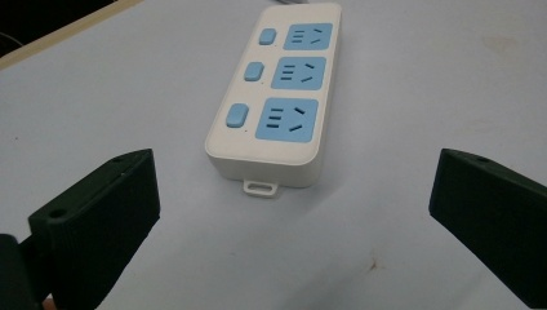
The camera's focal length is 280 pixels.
[request] Say which is nearer to the lens: pixel (191, 20) or pixel (185, 62).
[reply] Pixel (185, 62)
[request] Does the camera see pixel (484, 54) from a shorter distance than pixel (321, 257)? (yes/no)
[reply] No
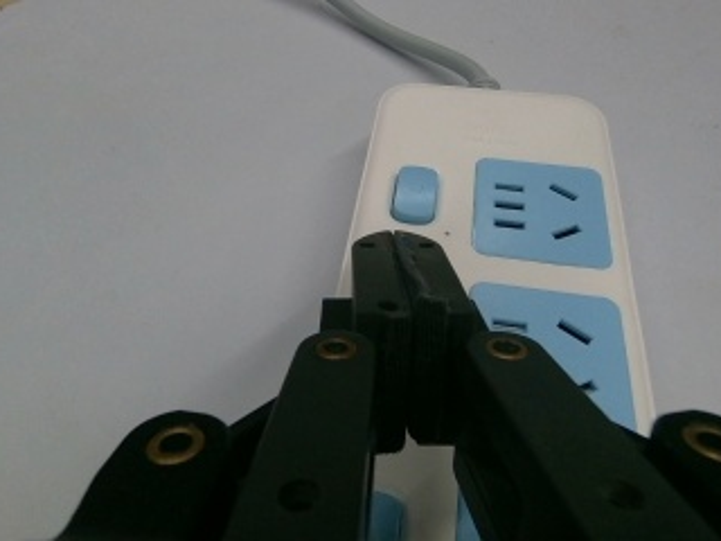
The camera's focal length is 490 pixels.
[request] Say which is nearer to the lens: pixel (562, 174) or pixel (485, 350).
[reply] Pixel (485, 350)
[request] Does the camera see pixel (449, 37) from a shorter distance than pixel (699, 219)? (yes/no)
[reply] No
